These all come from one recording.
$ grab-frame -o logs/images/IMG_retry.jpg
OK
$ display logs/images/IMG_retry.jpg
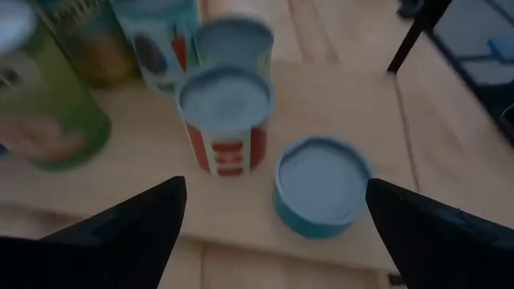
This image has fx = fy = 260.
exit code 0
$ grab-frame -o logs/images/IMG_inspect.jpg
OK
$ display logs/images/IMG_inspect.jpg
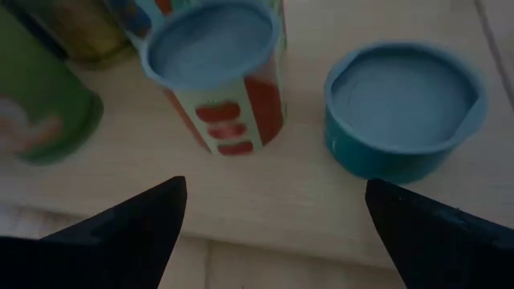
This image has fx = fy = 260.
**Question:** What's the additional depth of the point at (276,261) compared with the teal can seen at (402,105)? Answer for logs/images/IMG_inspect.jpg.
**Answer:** Approximately 28 mm.

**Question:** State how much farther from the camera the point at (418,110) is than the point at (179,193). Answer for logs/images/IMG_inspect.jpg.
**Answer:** Approximately 25 mm.

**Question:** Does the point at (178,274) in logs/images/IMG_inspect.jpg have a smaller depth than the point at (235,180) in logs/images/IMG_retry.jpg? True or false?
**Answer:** True.

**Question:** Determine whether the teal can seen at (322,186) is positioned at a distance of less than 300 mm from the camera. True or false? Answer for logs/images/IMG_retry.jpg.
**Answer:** True.

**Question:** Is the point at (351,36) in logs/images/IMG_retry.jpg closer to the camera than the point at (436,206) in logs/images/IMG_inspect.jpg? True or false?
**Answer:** False.

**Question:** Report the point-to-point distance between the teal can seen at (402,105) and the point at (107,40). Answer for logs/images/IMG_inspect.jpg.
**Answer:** Approximately 205 mm.

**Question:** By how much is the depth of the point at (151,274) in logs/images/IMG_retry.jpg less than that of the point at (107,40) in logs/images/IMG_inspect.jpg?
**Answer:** 115 mm.

